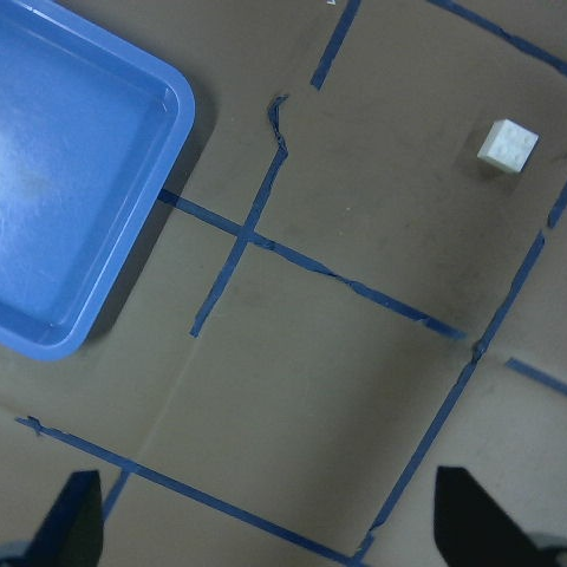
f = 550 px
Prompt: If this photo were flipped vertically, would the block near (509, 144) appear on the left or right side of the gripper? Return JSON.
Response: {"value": "right"}

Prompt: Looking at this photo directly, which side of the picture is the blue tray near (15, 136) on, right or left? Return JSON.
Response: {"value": "left"}

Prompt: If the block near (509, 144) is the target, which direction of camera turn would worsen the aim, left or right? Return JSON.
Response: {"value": "left"}

